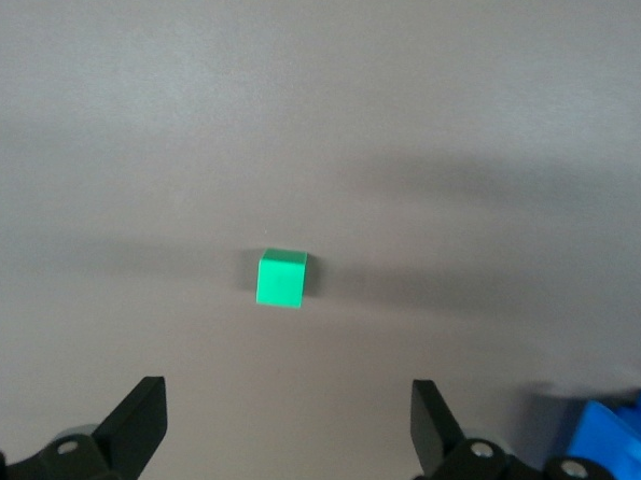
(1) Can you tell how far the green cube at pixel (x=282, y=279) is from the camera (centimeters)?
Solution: About 31.9 centimeters.
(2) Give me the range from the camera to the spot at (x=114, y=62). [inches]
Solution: About 12.3 inches.
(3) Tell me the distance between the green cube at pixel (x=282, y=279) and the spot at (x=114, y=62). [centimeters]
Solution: About 20.6 centimeters.
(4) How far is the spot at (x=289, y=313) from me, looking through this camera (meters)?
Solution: About 0.359 meters.
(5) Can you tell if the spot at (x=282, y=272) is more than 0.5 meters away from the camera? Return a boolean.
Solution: False
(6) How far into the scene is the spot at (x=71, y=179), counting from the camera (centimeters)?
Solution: About 33.6 centimeters.
